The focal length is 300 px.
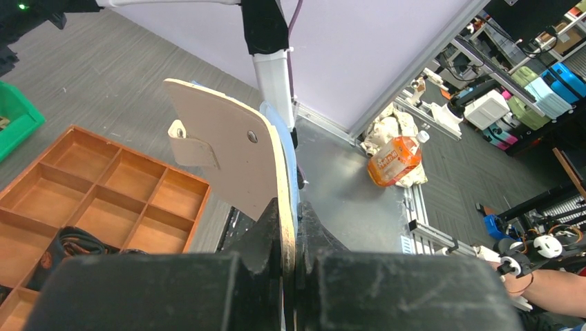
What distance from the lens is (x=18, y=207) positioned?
1.424ft

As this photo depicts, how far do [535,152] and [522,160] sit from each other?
215 millimetres

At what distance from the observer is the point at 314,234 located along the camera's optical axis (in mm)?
96

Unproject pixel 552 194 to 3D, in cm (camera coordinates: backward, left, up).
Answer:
(-278.9, -245.4, -25.9)

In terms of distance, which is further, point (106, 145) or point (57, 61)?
point (57, 61)

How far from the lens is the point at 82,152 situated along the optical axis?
528 mm

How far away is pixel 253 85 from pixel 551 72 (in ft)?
15.54

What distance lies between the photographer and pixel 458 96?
135.6 cm

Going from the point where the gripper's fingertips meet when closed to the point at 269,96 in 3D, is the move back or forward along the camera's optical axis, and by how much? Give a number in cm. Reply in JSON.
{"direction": "forward", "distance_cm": 37.4}

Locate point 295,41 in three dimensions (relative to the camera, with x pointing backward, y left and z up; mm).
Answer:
(-813, -7, 346)

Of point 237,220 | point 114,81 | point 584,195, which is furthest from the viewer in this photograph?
point 584,195

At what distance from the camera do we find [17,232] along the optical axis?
0.42 meters

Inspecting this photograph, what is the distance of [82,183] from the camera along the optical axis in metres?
0.47

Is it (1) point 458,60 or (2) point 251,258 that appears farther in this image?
(1) point 458,60

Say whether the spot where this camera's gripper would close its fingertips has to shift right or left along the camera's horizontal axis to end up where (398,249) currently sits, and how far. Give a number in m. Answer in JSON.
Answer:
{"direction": "right", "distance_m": 0.284}

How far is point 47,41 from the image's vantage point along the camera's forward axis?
63.3 cm

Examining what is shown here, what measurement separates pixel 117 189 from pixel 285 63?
0.36 meters

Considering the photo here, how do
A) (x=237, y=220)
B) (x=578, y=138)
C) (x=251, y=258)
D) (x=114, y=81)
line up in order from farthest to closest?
(x=578, y=138), (x=114, y=81), (x=237, y=220), (x=251, y=258)

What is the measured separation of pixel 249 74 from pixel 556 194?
3260 millimetres

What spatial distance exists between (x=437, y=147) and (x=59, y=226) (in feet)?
11.81

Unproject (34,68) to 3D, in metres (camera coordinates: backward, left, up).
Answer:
(-0.583, 0.509, 0.195)

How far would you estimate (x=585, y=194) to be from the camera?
7.230 feet

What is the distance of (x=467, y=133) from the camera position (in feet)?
13.88

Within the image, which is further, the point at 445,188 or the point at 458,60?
the point at 445,188

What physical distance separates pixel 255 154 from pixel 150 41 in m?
0.82

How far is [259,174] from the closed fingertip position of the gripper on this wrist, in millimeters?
22

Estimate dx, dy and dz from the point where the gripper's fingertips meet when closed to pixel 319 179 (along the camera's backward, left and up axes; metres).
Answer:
(-0.653, -0.074, -0.015)
